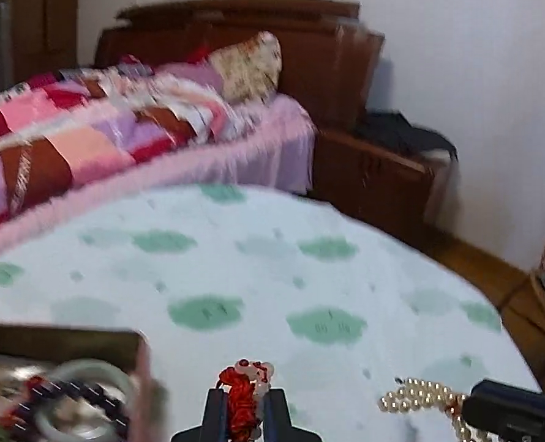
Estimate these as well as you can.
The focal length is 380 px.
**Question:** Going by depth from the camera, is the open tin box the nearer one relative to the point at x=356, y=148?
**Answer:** yes

